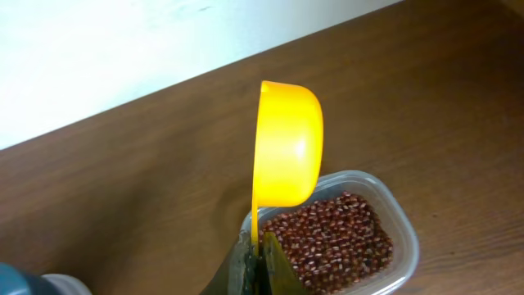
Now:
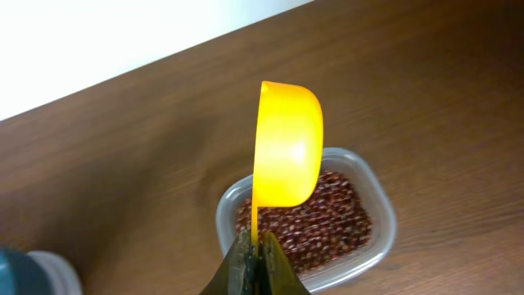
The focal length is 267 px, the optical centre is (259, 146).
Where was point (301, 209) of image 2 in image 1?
[321, 230]
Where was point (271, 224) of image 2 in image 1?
[292, 246]
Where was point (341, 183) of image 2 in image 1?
[359, 204]
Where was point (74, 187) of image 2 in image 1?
[91, 208]
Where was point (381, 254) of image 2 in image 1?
[406, 276]
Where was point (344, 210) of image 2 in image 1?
[364, 231]
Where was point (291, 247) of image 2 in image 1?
[313, 269]
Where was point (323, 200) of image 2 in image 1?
[343, 222]
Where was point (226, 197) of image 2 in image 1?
[248, 218]
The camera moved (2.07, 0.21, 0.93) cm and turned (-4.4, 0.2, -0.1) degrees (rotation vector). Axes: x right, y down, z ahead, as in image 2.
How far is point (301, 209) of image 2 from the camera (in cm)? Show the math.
In image 1: (321, 230)
Lens distortion: small
Corrected for the turn = (321, 230) rotated by (4.4, -0.2, 0.1) degrees = (319, 208)
Shift in x = 319 - 301 = 18 px
Pixels from centre = 319 - 259 = 60 px
Depth = (focal length * move right - pixels from centre * move ahead) / shift = (267 * 2.07 - 60 * 0.93) / 18 = (552.69 - 55.8) / 18 = 496.89 / 18 = 27.6 cm
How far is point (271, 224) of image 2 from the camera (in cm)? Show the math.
In image 1: (292, 246)
Lens distortion: small
Corrected for the turn = (292, 246) rotated by (4.4, -0.2, 0.1) degrees = (290, 223)
Shift in x = 290 - 271 = 19 px
Pixels from centre = 290 - 259 = 31 px
Depth = (focal length * move right - pixels from centre * move ahead) / shift = (267 * 2.07 - 31 * 0.93) / 19 = (552.69 - 28.83) / 19 = 523.86 / 19 = 27.6 cm
